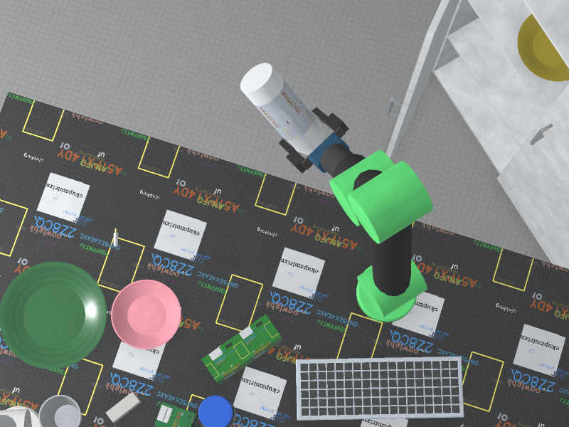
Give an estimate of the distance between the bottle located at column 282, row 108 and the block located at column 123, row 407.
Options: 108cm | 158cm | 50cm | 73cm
73cm
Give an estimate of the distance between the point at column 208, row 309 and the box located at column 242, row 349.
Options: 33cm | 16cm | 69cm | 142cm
16cm
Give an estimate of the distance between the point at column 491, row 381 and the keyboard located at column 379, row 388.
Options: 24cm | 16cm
24cm
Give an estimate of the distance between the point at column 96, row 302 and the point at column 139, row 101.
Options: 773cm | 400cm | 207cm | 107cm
107cm
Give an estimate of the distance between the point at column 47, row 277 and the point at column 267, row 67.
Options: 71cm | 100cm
71cm
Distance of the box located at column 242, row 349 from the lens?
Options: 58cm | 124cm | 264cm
264cm
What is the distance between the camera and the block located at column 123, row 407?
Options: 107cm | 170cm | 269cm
269cm
